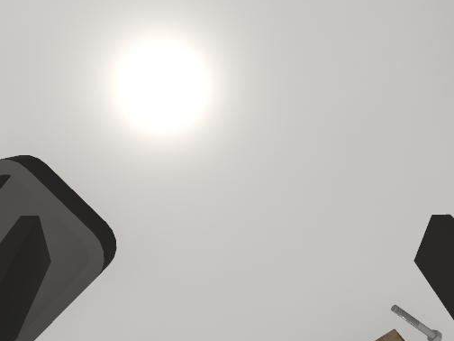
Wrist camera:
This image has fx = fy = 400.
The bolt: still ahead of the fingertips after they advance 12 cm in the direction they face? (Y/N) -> N
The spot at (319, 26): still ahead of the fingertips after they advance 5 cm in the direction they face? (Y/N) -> Y
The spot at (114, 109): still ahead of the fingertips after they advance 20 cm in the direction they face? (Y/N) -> N
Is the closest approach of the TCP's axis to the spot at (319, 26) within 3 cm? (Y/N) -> N
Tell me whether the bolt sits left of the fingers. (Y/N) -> N
